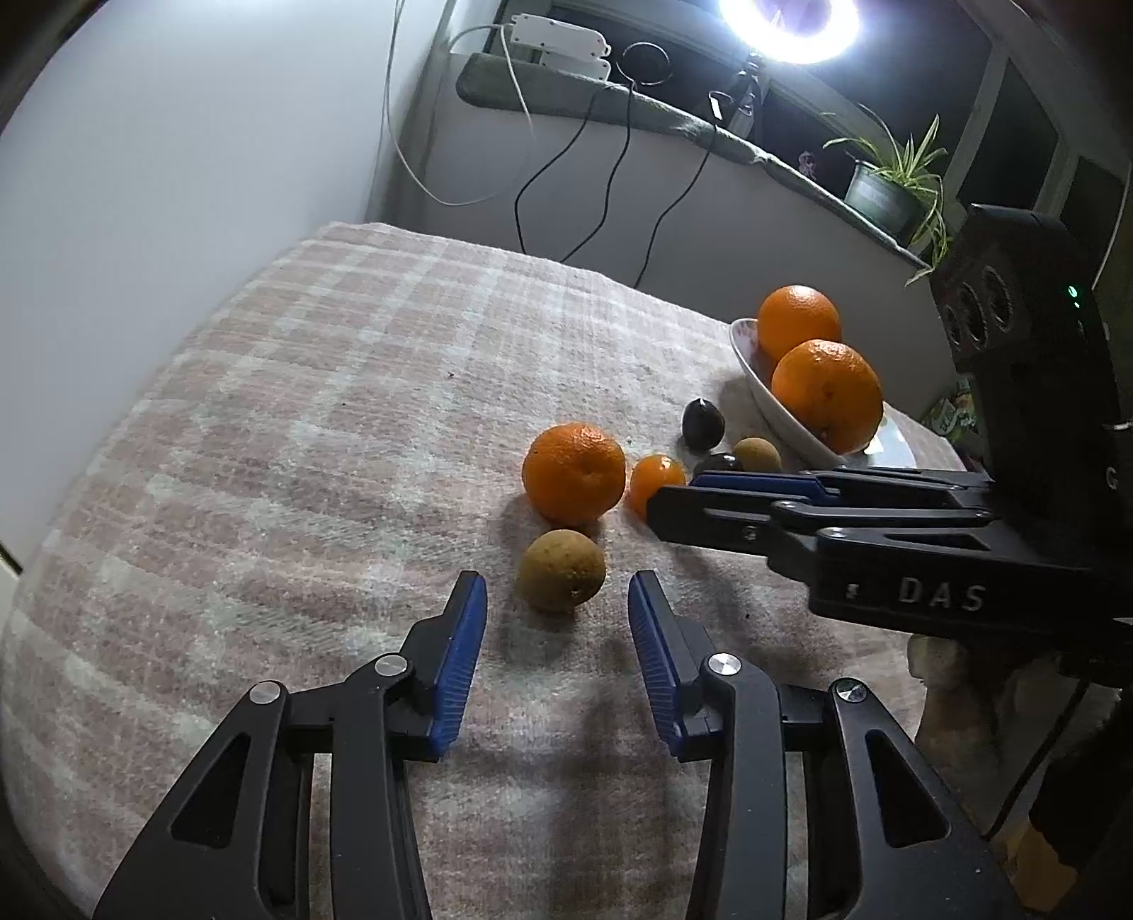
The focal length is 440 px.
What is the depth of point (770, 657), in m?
0.14
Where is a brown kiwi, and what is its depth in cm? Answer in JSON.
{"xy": [560, 570], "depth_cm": 12.4}
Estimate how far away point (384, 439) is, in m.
0.16
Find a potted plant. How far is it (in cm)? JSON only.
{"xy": [885, 192], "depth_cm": 48.7}
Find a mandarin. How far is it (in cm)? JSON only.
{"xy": [575, 473], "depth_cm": 14.6}
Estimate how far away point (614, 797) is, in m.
0.10
